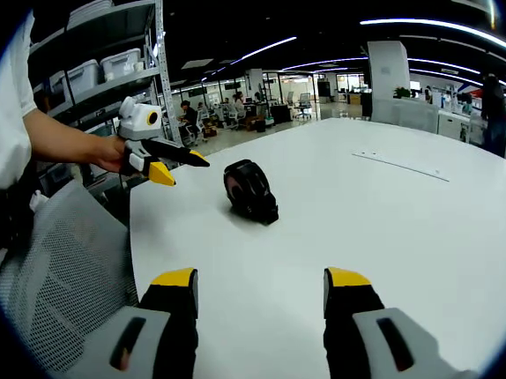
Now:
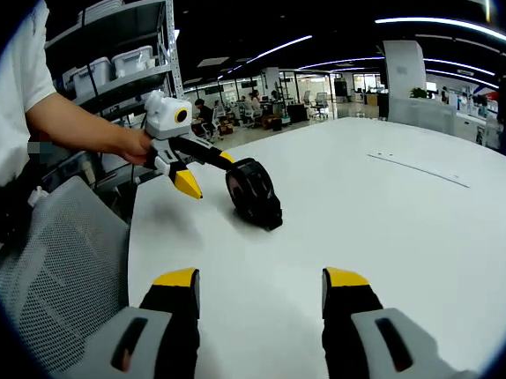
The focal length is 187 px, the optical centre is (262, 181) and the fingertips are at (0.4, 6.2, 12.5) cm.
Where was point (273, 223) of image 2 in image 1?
[270, 217]
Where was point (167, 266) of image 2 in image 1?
[166, 266]
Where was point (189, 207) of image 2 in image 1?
[187, 207]
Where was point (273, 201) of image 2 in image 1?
[269, 198]
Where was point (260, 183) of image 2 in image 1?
[258, 182]
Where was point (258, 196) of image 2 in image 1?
[256, 193]
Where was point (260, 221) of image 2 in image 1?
[258, 217]
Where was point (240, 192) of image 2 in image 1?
[239, 191]
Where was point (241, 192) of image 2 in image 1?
[241, 191]
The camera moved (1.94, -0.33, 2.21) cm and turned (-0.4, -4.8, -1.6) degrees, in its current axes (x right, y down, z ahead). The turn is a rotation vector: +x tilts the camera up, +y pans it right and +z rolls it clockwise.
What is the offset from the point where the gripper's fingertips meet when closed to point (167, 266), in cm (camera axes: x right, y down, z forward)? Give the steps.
Match in image 1: (166, 266)
Lens distortion: too large to triangulate
Estimated depth ~ 20.7 cm
Right of the camera ~ -12.8 cm
Down from the camera ~ 11.3 cm
Offset = (right, down, depth) - fingertips = (-12.8, 11.3, 20.7) - (0.4, 6.2, 12.5) = (-13.2, 5.1, 8.2) cm
Between the fingers? no
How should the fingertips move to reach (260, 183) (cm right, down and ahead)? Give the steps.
Match in image 1: (258, 182)
Lens distortion: small
Without the rotation = (258, 182) rotated by (0.4, 4.8, 1.6) degrees = (274, 181)
Shift in x = 274 - 260 = 14 px
Pixels from centre = 274 - 262 = 12 px
Depth = (focal length * move right - pixels from centre * move ahead) / shift = (187 * 1.94 - 12 * 2.21) / 14 = (362.78 - 26.52) / 14 = 336.26 / 14 = 24.0 cm
Right of the camera = (x - centre x) * depth / focal length = (260 - 262) * 24.0 / 187 = -0.3 cm
Down from the camera = (y - centre y) * depth / focal length = (183 - 181) * 24.0 / 187 = 0.3 cm
Offset = (right, down, depth) - fingertips = (-0.3, 0.3, 24.0) - (0.4, 6.2, 12.5) = (-0.7, -5.9, 11.5) cm
Between the fingers? no
